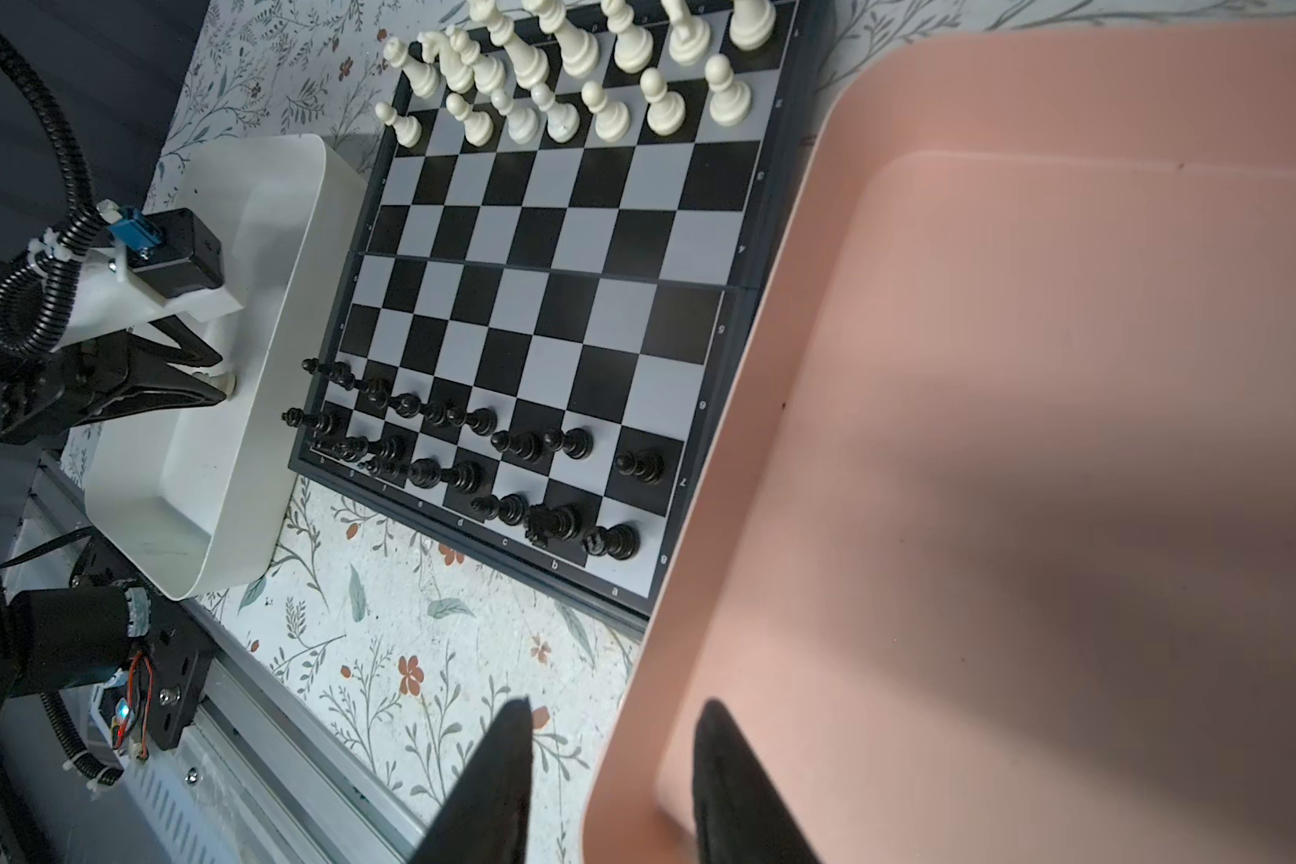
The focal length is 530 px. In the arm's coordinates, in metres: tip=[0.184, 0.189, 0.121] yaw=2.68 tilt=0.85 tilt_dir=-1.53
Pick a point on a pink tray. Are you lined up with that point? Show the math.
Pink tray: at (1030, 378)
Spot straight below the gripper: (755, 650)
Error right in the picture ~ 0.092 m
Error up in the picture ~ 0.078 m
Picture right, in the arm's axes = (cos(yaw), sin(yaw)) = (cos(2.68), sin(2.68)) = (-0.895, 0.445)
Picture up, in the arm's axes = (-sin(yaw), cos(yaw)) = (-0.445, -0.895)
Move = error right * picture right + error up * picture up = 0.092 * (-0.895, 0.445) + 0.078 * (-0.445, -0.895) = (-0.117, -0.029) m
Target = tip + move = (0.184, 0.189) + (-0.117, -0.029) = (0.067, 0.160) m
Length of the move = sqrt((-0.117)**2 + (-0.029)**2) = 0.121 m
Lined up (within 0.02 m)? 0.121 >= 0.02, so no
